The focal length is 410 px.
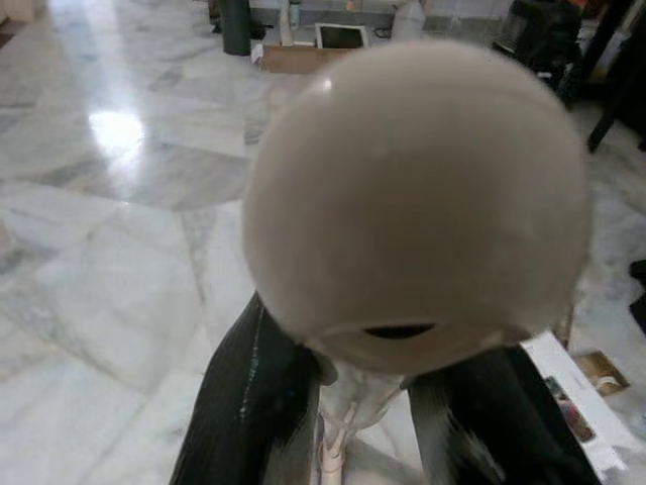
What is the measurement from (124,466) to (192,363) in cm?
19.5

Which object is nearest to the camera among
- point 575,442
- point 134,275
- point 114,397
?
point 575,442

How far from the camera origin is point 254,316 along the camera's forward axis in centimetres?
6.8

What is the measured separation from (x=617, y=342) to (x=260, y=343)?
43.02 inches

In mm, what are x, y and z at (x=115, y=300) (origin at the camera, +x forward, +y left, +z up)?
(870, 448, -125)

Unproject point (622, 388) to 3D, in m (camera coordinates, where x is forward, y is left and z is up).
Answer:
(0.835, -0.600, -0.298)

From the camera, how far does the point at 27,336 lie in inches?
31.53

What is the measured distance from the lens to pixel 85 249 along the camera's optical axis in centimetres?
95.4

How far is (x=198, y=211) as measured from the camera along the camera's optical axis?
42.42 inches

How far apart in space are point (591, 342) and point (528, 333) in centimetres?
103.4

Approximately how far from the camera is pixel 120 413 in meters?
0.720

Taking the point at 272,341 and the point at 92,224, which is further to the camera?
the point at 92,224

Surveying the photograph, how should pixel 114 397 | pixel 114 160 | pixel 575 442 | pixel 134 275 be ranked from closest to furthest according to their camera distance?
1. pixel 575 442
2. pixel 114 397
3. pixel 134 275
4. pixel 114 160

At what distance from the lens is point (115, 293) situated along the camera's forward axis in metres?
0.881

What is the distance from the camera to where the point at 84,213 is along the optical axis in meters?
1.033

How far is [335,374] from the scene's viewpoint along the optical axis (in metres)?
0.073

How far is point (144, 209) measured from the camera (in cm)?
106.3

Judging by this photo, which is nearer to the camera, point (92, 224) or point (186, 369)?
point (186, 369)

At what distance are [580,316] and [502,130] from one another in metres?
1.086

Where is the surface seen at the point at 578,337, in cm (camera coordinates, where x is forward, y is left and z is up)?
(91.0, -55.9, -21.3)

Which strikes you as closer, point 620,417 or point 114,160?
point 620,417

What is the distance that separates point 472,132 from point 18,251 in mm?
1143

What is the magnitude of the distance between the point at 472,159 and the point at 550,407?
0.136 feet
